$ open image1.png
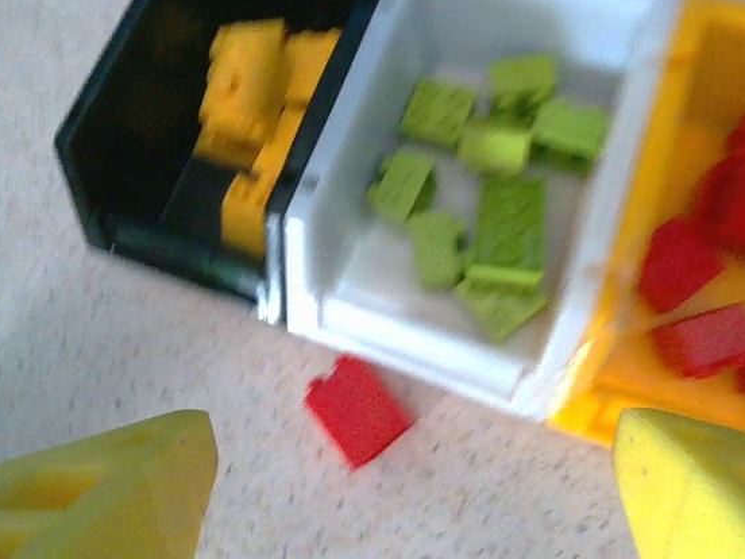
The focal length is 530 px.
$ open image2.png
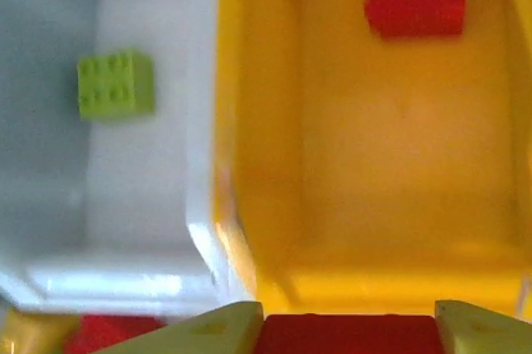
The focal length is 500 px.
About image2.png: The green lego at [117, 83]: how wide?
roughly 37 mm
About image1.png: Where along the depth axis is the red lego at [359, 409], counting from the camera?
roughly 230 mm
